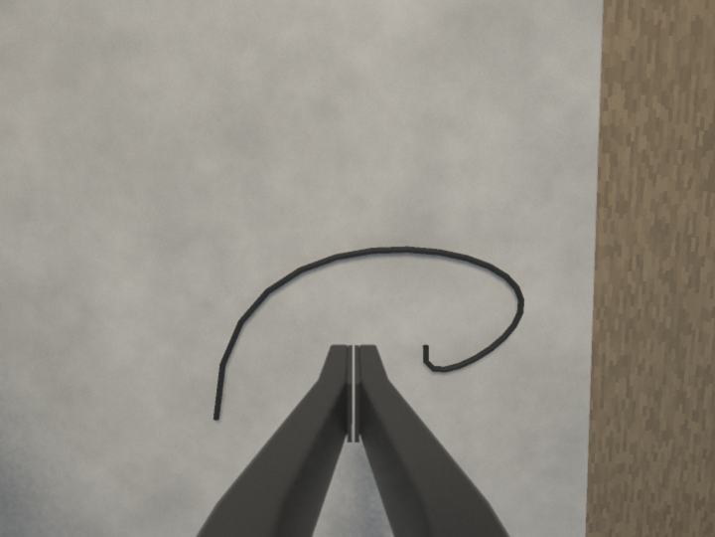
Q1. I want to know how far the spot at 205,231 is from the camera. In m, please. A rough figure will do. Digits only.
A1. 0.25

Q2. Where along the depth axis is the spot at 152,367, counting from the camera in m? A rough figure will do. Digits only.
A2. 0.27

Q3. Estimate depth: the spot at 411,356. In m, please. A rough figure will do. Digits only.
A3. 0.27

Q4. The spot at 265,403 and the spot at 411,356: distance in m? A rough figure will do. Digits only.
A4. 0.11

